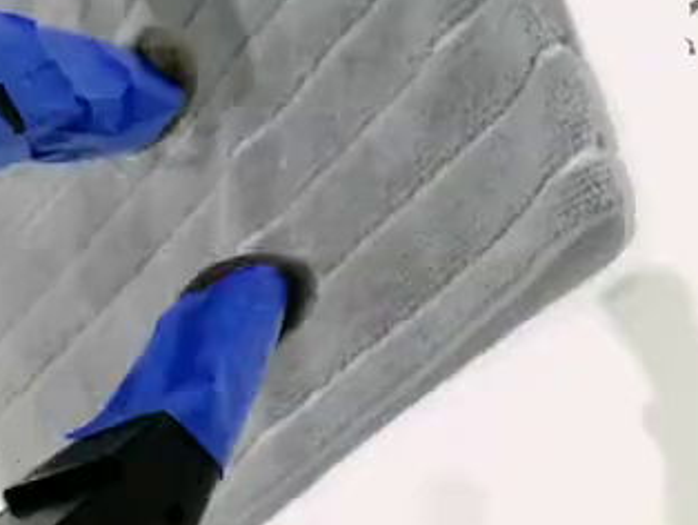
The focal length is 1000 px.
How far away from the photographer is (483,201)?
0.247 m

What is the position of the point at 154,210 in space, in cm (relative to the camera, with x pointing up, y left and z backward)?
(1.8, 6.5, -33.6)

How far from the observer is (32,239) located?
1.272 ft

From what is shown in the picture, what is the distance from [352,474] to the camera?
0.939 feet

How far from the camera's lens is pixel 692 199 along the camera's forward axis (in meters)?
0.217

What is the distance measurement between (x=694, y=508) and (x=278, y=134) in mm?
148

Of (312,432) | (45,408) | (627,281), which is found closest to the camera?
(627,281)

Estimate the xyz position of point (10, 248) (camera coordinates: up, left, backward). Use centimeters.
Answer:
(0.6, 13.4, -39.7)

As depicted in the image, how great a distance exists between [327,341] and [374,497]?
0.044m

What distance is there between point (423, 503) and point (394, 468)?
1.2 cm

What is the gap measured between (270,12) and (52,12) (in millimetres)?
118

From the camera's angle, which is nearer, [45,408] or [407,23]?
[407,23]

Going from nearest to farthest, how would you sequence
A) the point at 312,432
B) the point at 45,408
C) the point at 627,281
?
the point at 627,281, the point at 312,432, the point at 45,408

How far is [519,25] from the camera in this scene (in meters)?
0.236

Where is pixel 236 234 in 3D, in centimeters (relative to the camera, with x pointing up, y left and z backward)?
(0.8, 3.4, -30.6)

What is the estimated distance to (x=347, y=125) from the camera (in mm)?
275

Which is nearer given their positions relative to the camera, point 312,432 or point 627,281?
point 627,281

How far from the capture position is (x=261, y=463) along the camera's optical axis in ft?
1.004

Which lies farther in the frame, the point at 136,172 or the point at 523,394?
the point at 136,172

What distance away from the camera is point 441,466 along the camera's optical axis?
26.6cm

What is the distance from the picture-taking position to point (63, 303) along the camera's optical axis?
1.231 ft

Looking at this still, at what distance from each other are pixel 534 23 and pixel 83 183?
192 millimetres

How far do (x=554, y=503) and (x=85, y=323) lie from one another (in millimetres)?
191
